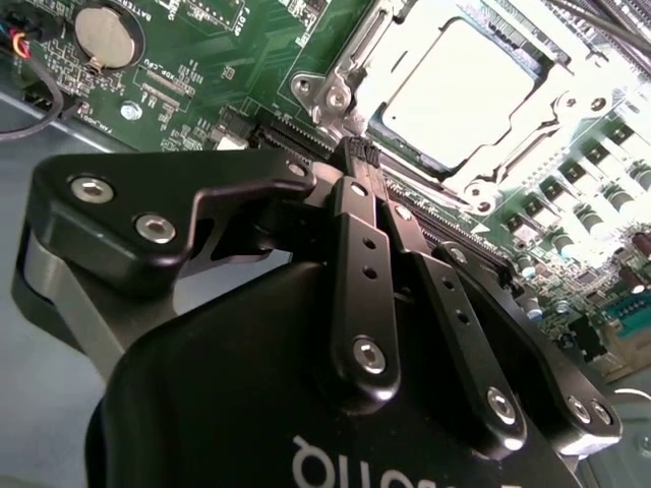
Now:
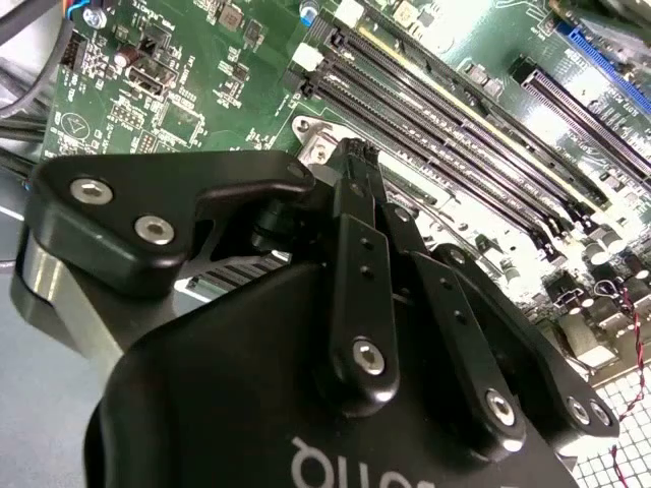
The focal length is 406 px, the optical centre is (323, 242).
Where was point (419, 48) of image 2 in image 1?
out of view
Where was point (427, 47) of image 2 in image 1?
out of view
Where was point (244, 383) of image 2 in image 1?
on the gripper
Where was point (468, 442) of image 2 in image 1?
on the gripper
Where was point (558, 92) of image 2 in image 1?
out of view
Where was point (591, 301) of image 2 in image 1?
out of view
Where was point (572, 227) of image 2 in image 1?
out of view
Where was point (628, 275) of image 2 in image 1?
out of view
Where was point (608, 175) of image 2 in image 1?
out of view
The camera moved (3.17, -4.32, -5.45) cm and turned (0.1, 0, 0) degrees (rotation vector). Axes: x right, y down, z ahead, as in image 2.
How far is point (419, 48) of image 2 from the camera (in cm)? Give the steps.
In image 1: out of view, so can't triangulate
Estimated depth ≈ 15.1 cm
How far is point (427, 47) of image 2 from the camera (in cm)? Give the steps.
In image 1: out of view, so can't triangulate
Estimated depth ≈ 15.1 cm
